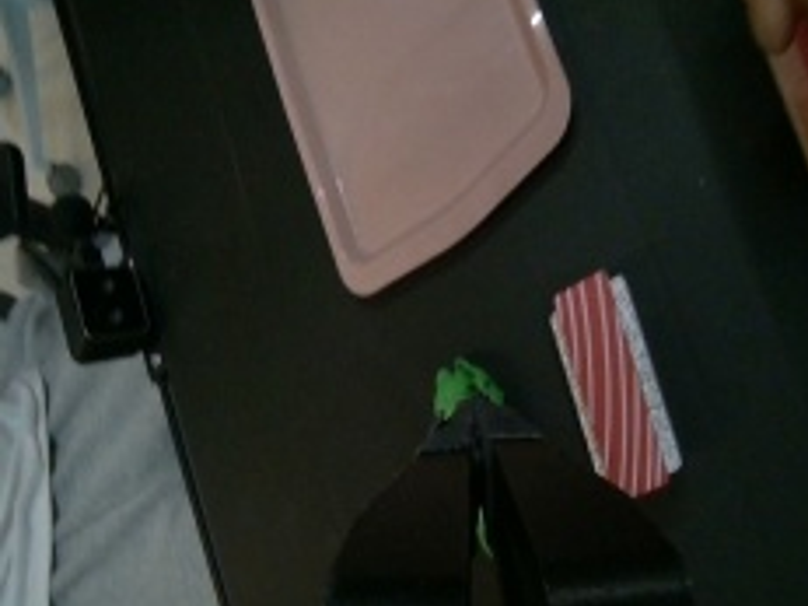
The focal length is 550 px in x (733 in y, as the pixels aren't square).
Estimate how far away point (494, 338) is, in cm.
29.6
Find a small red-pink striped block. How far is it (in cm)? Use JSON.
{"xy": [620, 380], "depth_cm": 24.4}
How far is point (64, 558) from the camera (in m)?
0.54
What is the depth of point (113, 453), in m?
0.51
